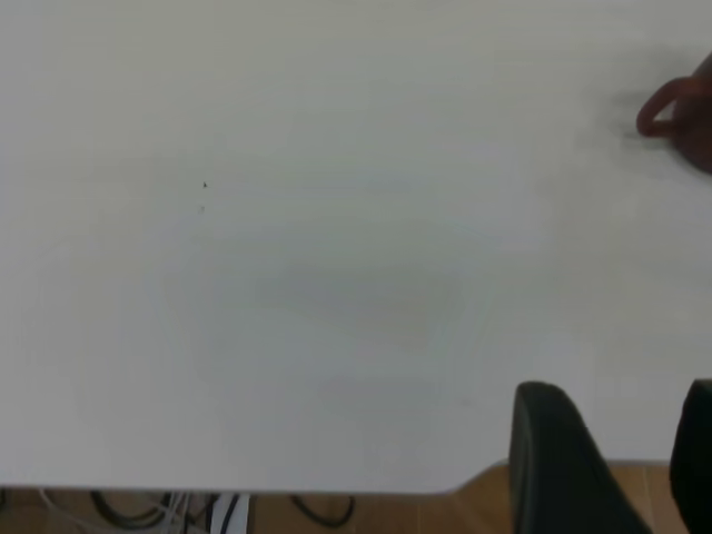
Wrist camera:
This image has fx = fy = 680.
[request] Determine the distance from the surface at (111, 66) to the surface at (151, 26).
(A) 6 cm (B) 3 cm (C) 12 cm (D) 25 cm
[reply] A
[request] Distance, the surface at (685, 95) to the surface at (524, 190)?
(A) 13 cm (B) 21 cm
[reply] A
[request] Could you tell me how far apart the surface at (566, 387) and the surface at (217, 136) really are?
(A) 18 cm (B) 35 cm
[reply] B
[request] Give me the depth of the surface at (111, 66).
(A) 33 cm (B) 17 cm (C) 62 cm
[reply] C
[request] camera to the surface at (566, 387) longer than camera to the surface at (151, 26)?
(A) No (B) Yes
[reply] A
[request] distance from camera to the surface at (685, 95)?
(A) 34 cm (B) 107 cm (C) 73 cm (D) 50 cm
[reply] D
